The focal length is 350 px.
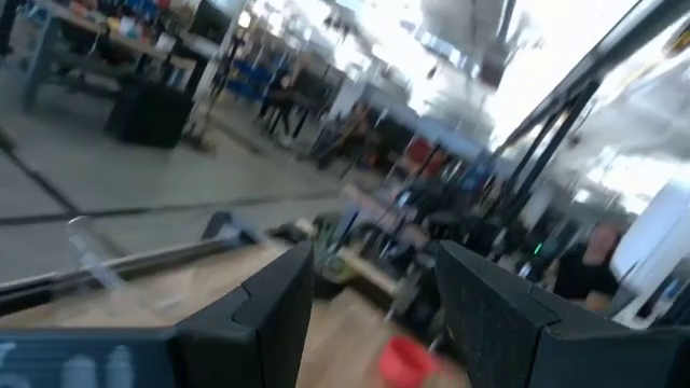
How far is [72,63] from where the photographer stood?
2.768m

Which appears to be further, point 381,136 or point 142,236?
point 381,136

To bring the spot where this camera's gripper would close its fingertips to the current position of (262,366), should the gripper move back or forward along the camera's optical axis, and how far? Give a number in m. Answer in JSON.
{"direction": "back", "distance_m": 0.050}

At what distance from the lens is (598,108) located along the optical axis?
2996mm

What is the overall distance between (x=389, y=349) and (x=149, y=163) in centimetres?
289.8

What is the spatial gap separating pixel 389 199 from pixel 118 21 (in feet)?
8.853

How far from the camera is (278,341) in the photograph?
0.068 metres

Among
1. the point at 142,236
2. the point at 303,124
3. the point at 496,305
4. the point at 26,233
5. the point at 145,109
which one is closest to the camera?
the point at 496,305

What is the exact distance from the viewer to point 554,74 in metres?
3.513

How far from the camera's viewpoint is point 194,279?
20.72 inches

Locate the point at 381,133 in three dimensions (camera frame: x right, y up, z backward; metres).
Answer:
(0.427, 0.813, -4.443)

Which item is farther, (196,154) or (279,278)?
(196,154)

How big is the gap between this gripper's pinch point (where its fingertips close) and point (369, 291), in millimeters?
713

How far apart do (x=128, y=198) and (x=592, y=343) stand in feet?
8.528

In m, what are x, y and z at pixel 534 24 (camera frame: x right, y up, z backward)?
(1.844, 1.708, -3.415)

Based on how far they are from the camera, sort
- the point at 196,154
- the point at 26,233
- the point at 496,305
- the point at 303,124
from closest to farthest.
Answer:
the point at 496,305
the point at 26,233
the point at 196,154
the point at 303,124

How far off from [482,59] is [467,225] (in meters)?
3.877

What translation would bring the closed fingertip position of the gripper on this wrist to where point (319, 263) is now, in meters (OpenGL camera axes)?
(-0.062, -0.105, -0.542)

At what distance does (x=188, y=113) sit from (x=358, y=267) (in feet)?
9.920

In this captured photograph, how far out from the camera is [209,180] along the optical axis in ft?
10.129

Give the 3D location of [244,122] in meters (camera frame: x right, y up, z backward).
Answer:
(-1.349, 0.977, -4.557)

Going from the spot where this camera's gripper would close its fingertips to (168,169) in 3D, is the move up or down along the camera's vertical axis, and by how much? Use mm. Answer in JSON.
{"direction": "up", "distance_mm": 246}

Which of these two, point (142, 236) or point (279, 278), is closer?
point (279, 278)

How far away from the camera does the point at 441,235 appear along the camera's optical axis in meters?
0.621

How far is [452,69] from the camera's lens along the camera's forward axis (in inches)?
161.26

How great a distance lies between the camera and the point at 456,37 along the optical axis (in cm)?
394.8

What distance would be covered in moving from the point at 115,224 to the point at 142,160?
1084mm
